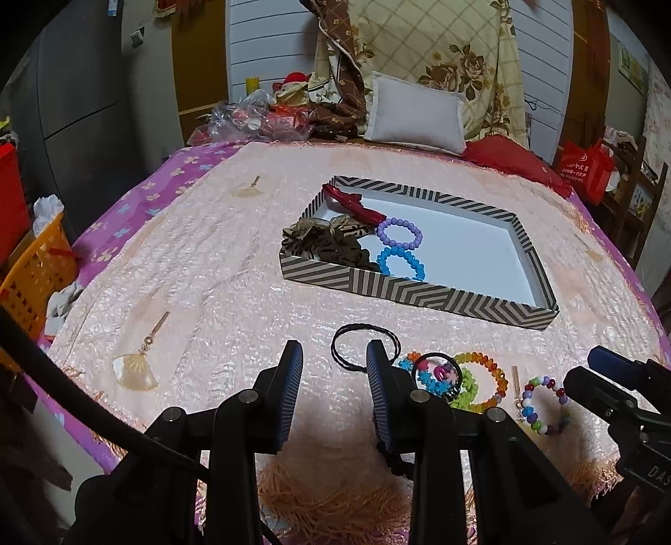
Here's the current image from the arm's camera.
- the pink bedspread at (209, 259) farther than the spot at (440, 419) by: 0.253 metres
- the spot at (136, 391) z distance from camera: 0.179 metres
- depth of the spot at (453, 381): 0.201 metres
